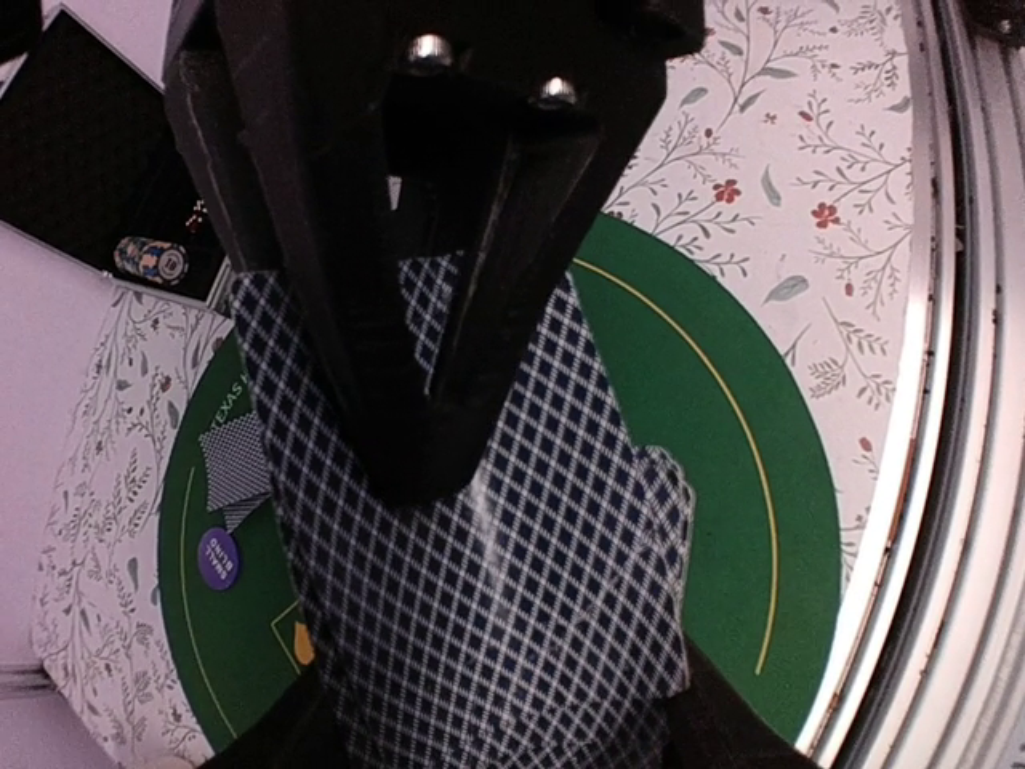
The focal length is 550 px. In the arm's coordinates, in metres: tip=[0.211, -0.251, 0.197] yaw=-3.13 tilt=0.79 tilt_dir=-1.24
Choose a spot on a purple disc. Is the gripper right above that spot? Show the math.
Purple disc: pixel (218, 551)
Going straight down, the gripper lands at: (510, 653)
Offset right in the image ~ -0.287 m
Offset up in the image ~ 0.003 m
Image right, in the arm's axes = (cos(yaw), sin(yaw)) = (cos(-3.13), sin(-3.13)) = (-1.000, -0.012)
Image up, in the arm's axes = (-sin(yaw), cos(yaw)) = (0.012, -1.000)
Move = offset right * image right + offset up * image up = -0.287 * (-1.000, -0.012) + 0.003 * (0.012, -1.000) = (0.287, 0.000) m
Goal = tip + move = (0.211, -0.251) + (0.287, 0.000) = (0.498, -0.251) m
Distance to move = sqrt(0.287**2 + 0.000**2) = 0.287 m
Lined up (within 0.02 m)? 0.287 >= 0.02, so no
